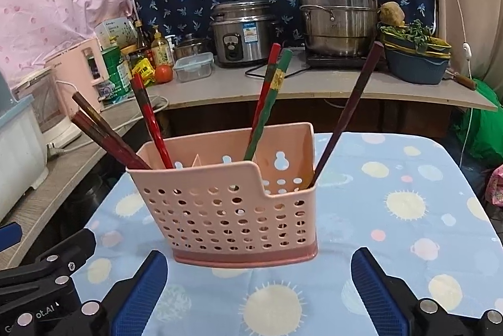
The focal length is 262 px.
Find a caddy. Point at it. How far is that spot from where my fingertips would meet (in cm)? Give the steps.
Where the fingertips would meet: pixel (262, 257), depth ≈ 12.9 cm
Caddy: pixel (232, 208), depth ≈ 24.8 cm
Ahead = object depth − fingertip depth = 24.8 − 12.9 = 11.9 cm
Right of the fingertips ≈ -2.7 cm
Down from the fingertips ≈ -1.3 cm
Distance = √(ahead² + right² + down²) = √(11.9² + (-2.7)² + (-1.3)²) = 12.3 cm
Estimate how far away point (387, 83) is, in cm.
67.8
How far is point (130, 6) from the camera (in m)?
0.997
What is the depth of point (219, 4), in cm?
80.7
